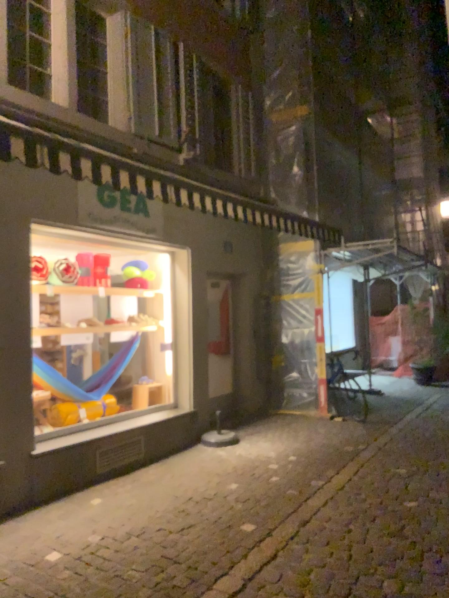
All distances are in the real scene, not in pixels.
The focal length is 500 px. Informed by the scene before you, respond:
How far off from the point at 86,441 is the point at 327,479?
227 cm

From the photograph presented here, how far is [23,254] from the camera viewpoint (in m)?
4.30

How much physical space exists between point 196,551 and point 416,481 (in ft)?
7.23

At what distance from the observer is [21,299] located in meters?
4.28

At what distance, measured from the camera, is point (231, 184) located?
4770 millimetres

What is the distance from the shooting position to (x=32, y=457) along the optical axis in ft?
13.9

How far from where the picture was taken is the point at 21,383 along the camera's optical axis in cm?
423

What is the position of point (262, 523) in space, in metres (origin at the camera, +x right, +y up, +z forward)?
(0.29, -1.74, 3.80)

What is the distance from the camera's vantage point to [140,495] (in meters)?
4.38

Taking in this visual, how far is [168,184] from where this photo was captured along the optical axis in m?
4.01

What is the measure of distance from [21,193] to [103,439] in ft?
7.85

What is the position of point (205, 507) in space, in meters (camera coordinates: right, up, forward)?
(-0.14, -1.75, 4.10)

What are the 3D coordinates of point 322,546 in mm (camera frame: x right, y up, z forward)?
(673, -1727, 3416)

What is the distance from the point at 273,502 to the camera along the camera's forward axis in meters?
4.18

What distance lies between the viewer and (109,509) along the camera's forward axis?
161 inches

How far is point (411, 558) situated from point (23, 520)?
2.83 m
